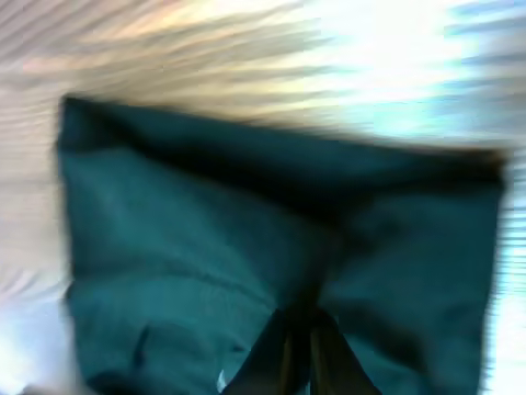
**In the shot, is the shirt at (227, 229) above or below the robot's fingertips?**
In the shot, the shirt at (227, 229) is above the robot's fingertips.

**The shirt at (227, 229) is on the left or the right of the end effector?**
Left, I think.

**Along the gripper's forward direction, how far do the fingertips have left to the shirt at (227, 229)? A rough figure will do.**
Roughly 0.08 m.

